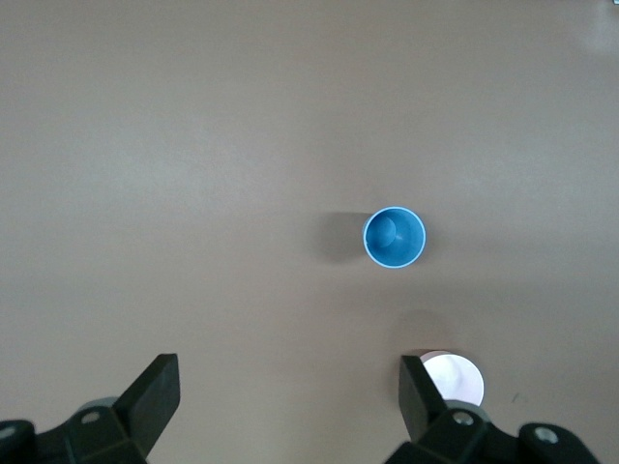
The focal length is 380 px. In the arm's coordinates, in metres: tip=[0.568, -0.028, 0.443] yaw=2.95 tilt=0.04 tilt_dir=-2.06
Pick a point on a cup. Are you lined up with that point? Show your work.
Cup: at (394, 231)
Spot straight below the gripper: (303, 260)
Error right in the image ≈ 0.141 m
Error up in the image ≈ 0.046 m
Image right, in the arm's axes = (cos(yaw), sin(yaw)) = (cos(2.95), sin(2.95)) = (-0.982, 0.190)
Image up, in the arm's axes = (-sin(yaw), cos(yaw)) = (-0.190, -0.982)
Move = error right * image right + error up * image up = 0.141 * (-0.982, 0.190) + 0.046 * (-0.190, -0.982) = (-0.147, -0.018) m
New position = tip + move = (0.568, -0.028) + (-0.147, -0.018) = (0.421, -0.046) m
Length of the move = sqrt((-0.147)^2 + (-0.018)^2) = 0.148 m
Lined up (within 0.02 m)? 0.148 >= 0.02, so no
